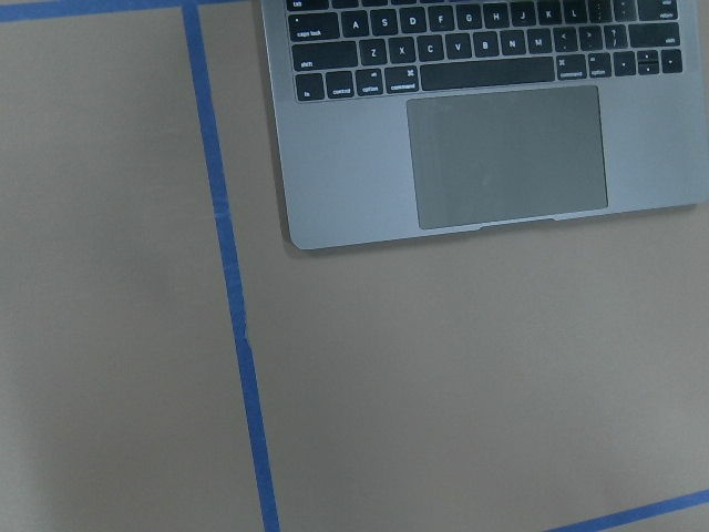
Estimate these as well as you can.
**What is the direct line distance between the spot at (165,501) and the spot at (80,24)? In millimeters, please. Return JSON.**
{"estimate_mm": 300}

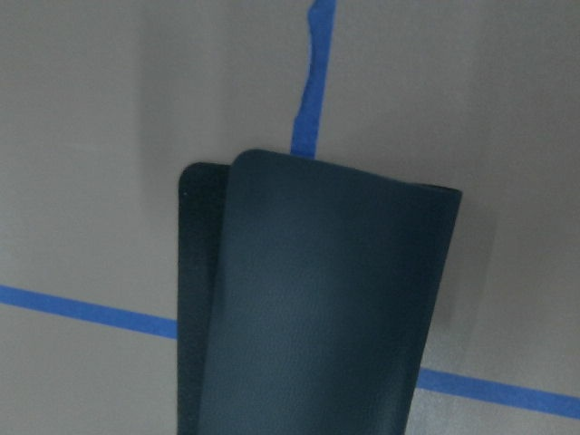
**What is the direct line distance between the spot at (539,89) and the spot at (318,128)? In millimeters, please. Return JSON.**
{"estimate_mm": 79}

